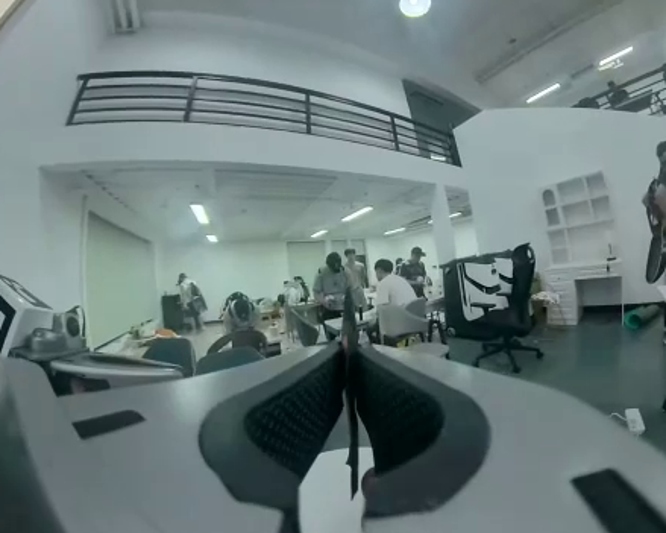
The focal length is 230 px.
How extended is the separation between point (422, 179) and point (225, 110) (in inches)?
124.21

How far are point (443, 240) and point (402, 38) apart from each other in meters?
4.29

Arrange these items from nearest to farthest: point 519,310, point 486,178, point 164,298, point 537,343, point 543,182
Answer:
point 519,310
point 537,343
point 543,182
point 486,178
point 164,298

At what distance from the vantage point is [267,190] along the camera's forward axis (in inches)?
151.10

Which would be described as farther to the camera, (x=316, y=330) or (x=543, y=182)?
(x=543, y=182)

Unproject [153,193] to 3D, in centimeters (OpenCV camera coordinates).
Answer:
(-310.0, -114.8, 329.4)

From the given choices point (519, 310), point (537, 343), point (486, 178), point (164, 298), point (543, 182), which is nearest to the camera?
point (519, 310)

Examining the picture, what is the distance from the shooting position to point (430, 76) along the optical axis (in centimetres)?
396.2

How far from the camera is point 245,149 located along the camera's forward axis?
7.629 ft

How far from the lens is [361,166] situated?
2.96 meters

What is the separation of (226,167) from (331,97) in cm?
198.5

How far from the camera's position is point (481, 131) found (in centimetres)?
341.8

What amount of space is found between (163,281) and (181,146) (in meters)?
5.79

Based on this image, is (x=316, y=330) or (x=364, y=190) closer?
(x=316, y=330)

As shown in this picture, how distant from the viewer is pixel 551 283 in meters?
2.51

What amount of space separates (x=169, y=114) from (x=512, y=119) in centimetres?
530.7

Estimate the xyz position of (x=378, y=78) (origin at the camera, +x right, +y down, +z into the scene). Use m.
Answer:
(0.900, -3.829, 3.707)

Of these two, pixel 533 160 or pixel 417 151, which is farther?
pixel 417 151

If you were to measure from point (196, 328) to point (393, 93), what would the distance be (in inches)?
316.92

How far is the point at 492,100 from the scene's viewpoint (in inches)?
199.17

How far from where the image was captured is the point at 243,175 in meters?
3.17

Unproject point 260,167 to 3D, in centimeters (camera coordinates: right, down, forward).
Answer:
(-88.2, -115.1, 251.4)

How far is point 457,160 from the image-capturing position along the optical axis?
4255 mm
